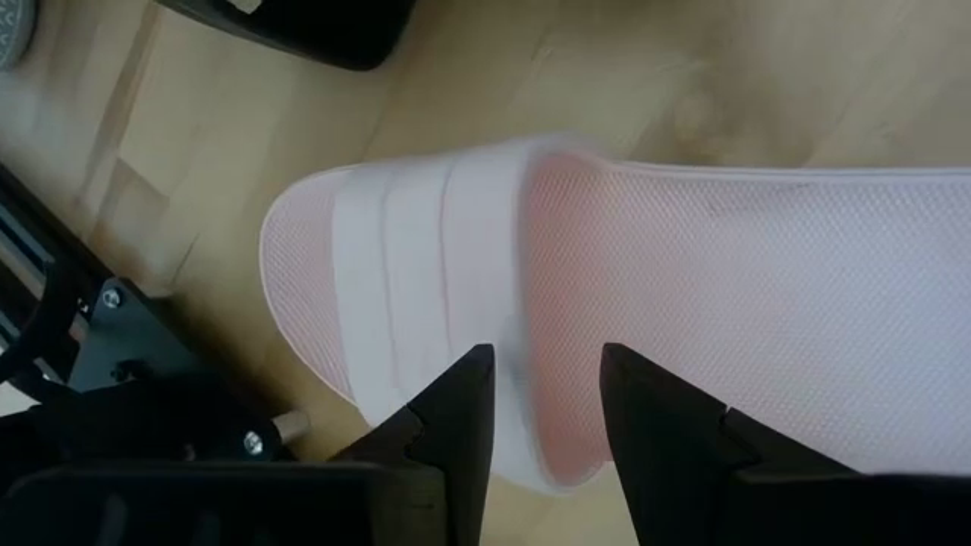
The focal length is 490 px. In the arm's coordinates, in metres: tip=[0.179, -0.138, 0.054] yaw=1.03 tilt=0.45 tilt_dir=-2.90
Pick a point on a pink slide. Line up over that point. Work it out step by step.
Pink slide: at (637, 288)
Where the gripper would land: (566, 339)
Offset right in the picture ≈ 0.020 m
Offset up in the picture ≈ 0.015 m
Picture right, in the arm's axes = (cos(yaw), sin(yaw)) = (cos(1.03), sin(1.03)) = (0.515, 0.857)
Picture up, in the arm's axes = (-sin(yaw), cos(yaw)) = (-0.857, 0.515)
Move = offset right × picture right + offset up × picture up = 0.020 × (0.515, 0.857) + 0.015 × (-0.857, 0.515) = (-0.003, 0.025) m
Target = tip + move = (0.179, -0.138) + (-0.003, 0.025) = (0.176, -0.113) m
Length of the move = √((-0.003)² + 0.025²) = 0.025 m
Lined up to begin with (within 0.02 m)? 0.025 ≥ 0.02, so no
